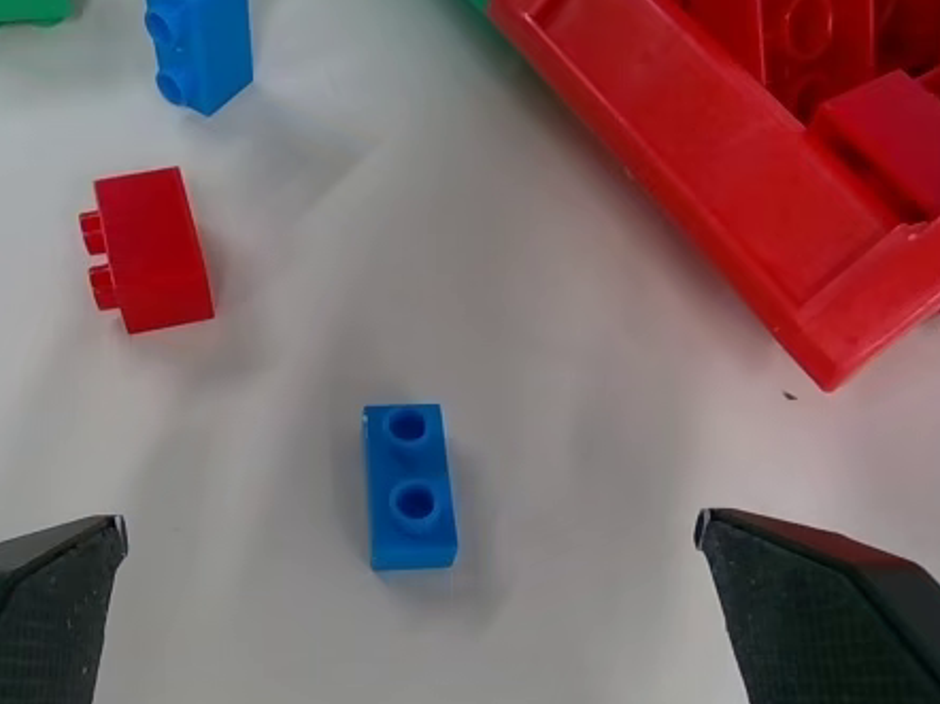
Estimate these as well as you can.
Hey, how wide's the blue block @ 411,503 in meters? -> About 0.016 m
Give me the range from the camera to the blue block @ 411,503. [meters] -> About 0.162 m
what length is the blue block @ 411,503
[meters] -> About 0.032 m
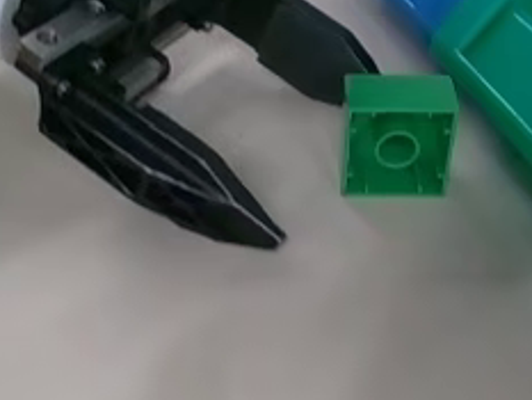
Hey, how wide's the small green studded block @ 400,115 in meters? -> About 0.032 m
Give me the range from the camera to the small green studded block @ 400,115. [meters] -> About 0.264 m
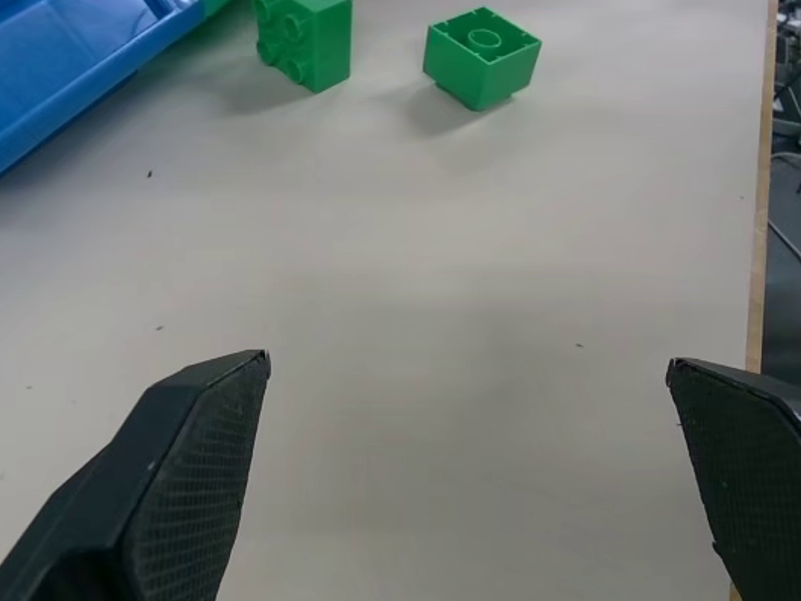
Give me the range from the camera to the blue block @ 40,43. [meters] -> About 0.154 m
